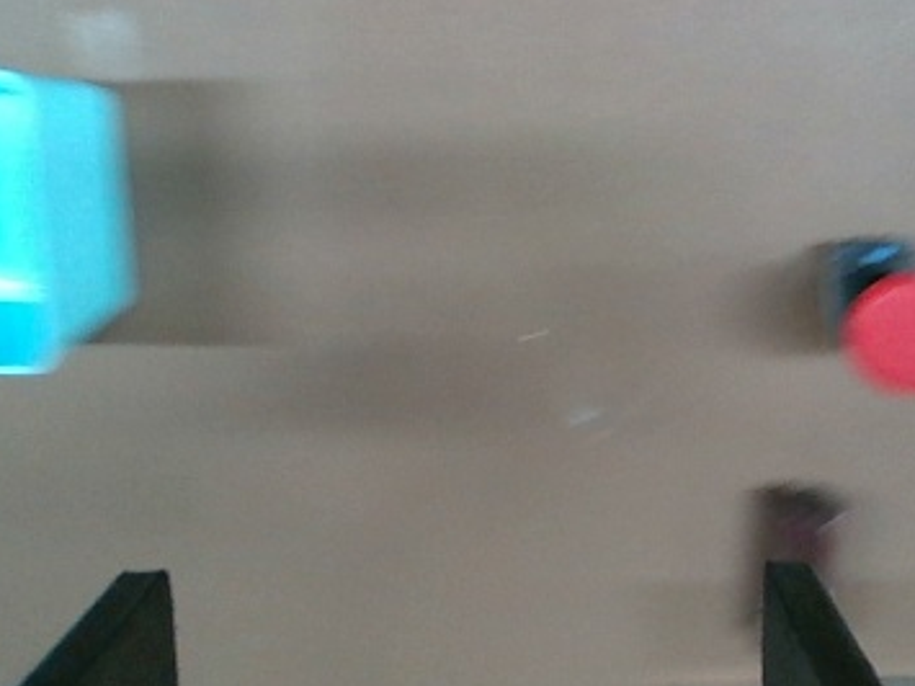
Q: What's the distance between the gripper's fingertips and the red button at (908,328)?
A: 19.9 centimeters.
